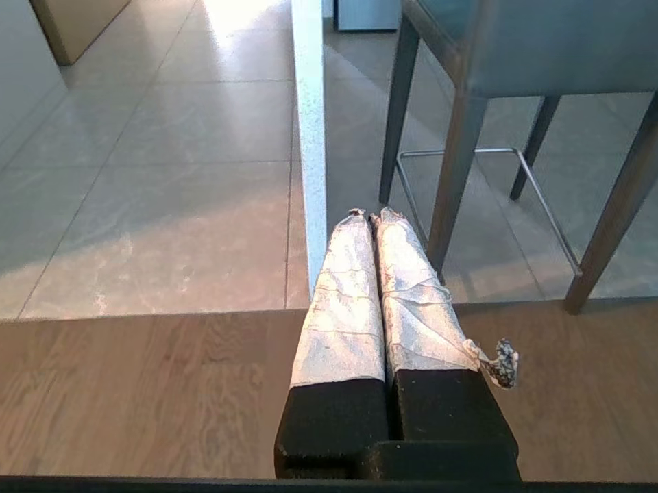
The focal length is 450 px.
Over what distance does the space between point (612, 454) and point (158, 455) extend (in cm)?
82.1

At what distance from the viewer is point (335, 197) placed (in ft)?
4.382

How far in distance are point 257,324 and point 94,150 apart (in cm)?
95.5

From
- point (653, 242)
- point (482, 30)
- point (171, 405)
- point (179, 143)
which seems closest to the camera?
point (482, 30)

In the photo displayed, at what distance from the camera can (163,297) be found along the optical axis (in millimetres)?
1044

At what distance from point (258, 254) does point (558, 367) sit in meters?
0.739

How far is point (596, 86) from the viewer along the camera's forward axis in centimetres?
62.3

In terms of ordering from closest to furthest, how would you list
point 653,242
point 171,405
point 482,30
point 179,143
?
point 482,30
point 171,405
point 653,242
point 179,143

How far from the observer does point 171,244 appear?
3.847ft

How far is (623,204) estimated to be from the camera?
795 millimetres

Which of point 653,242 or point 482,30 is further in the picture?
point 653,242

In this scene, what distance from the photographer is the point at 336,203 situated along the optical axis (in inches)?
51.57

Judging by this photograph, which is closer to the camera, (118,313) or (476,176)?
(118,313)

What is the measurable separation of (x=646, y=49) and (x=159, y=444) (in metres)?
0.990

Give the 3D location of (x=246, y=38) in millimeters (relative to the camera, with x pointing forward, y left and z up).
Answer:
(2242, 416, 1051)

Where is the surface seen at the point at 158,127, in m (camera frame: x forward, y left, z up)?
(1.616, 0.619, 0.435)

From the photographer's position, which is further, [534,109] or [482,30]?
[534,109]

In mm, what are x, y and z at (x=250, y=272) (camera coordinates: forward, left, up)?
(1100, 194, -66)

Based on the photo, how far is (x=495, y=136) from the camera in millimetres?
1557

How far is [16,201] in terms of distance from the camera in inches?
51.38

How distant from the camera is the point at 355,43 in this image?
214.0 centimetres

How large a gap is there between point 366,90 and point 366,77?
114 millimetres

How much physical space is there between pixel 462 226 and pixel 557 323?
0.355 meters
